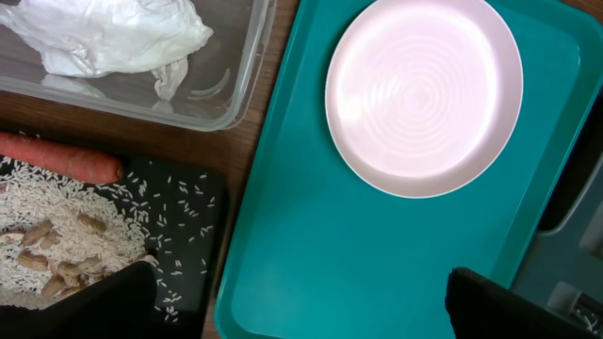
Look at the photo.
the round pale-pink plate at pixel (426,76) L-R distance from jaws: 0.116 meters right.
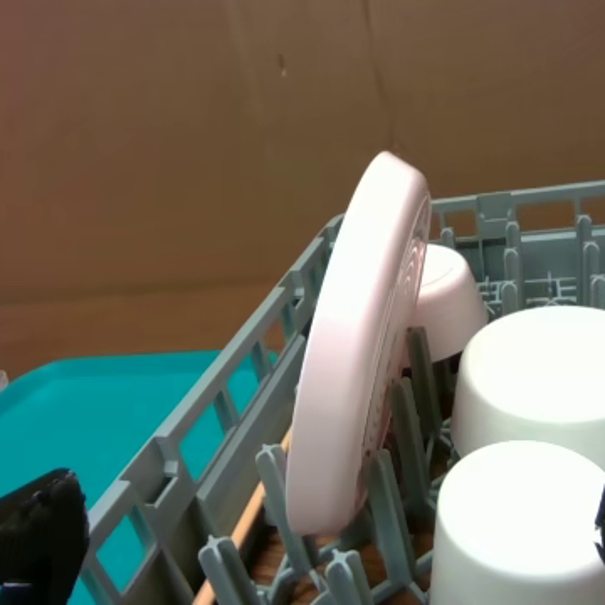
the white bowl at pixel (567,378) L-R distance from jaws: 0.101 meters right.
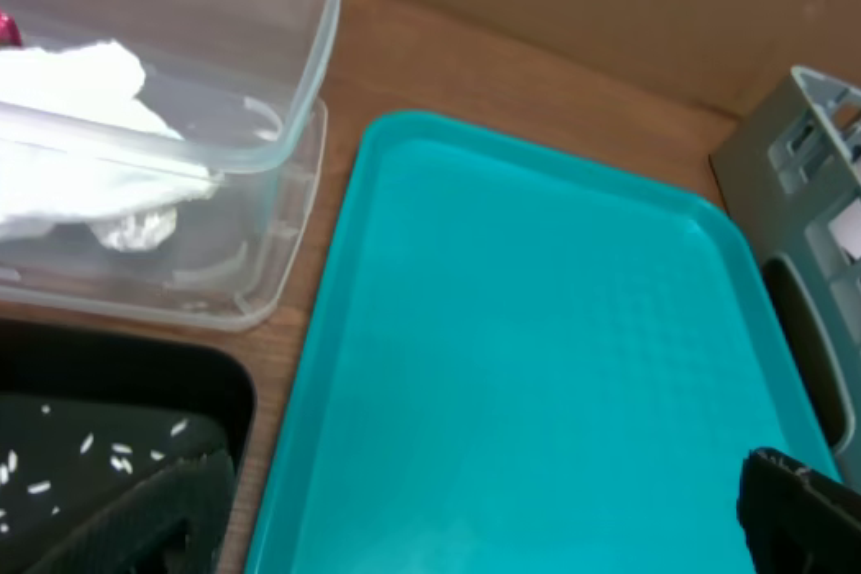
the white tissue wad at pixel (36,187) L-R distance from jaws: 0.192 meters left.
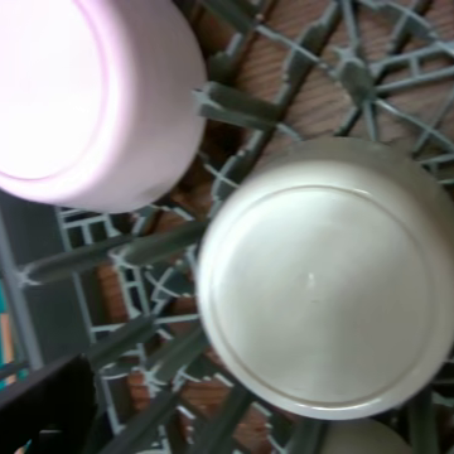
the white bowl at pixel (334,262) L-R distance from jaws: 0.016 meters right.
